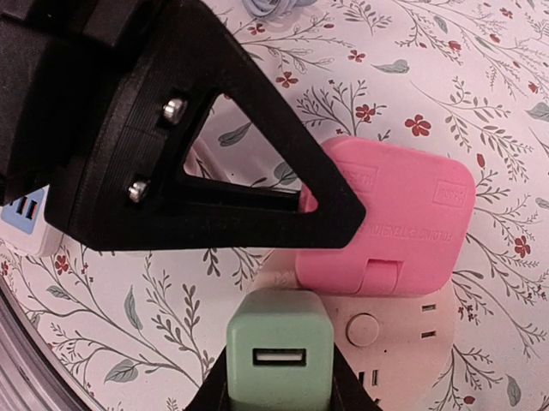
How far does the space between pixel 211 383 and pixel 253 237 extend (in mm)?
42

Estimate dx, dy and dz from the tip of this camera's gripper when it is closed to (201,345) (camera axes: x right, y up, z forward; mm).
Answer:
(-44, -29, 58)

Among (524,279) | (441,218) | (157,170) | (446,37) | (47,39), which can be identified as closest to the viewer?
(47,39)

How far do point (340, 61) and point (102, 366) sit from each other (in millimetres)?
270

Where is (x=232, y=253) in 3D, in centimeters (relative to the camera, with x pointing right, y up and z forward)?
(-2.5, -2.8, 16.3)

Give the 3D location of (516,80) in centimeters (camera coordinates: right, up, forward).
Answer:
(19.5, 10.1, 16.6)

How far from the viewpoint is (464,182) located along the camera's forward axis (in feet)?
0.29

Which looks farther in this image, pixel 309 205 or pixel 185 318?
pixel 185 318

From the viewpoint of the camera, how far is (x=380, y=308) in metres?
0.10

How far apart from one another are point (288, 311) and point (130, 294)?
141mm

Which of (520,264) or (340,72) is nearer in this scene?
(520,264)

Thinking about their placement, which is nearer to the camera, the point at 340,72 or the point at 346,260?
the point at 346,260

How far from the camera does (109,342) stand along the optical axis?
159mm

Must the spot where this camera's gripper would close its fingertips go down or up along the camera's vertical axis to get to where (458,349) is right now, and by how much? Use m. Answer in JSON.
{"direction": "down", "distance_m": 0.031}

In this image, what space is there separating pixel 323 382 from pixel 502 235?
0.15 m

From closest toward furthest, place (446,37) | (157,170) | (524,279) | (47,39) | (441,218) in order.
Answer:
1. (47,39)
2. (157,170)
3. (441,218)
4. (524,279)
5. (446,37)

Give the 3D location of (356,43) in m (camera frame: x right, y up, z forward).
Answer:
(0.060, 0.120, 0.190)

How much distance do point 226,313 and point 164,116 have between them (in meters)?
0.13

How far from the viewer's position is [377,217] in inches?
3.59

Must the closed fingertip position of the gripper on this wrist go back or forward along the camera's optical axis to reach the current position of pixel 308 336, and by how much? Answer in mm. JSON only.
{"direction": "back", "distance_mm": 31}

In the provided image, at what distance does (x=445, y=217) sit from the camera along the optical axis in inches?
3.60

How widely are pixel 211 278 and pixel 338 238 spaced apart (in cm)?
9.7

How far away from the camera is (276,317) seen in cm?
6.3

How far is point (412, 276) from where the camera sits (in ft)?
0.30

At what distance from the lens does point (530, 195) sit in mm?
144

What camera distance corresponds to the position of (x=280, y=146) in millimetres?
72

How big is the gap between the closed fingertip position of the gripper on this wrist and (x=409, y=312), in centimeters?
5.3
